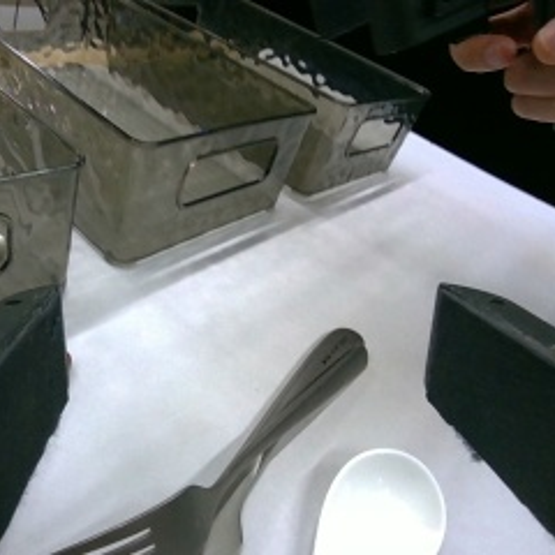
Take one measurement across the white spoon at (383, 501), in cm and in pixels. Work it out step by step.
Real size ≈ 4.7 cm
Opposite edges: (324, 501), (442, 501)
Size in pixels = 442 - 324 = 118 px
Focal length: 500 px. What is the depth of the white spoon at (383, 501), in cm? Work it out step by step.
Distance = focal length × real size / size in pixels = 500 × 4.7 / 118 = 19.9 cm
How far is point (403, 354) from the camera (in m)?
0.285
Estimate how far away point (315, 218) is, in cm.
37.4
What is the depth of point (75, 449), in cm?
19.3
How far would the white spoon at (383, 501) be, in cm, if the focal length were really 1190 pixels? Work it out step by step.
Distance = focal length × real size / size in pixels = 1190 × 4.7 / 118 = 47.4 cm
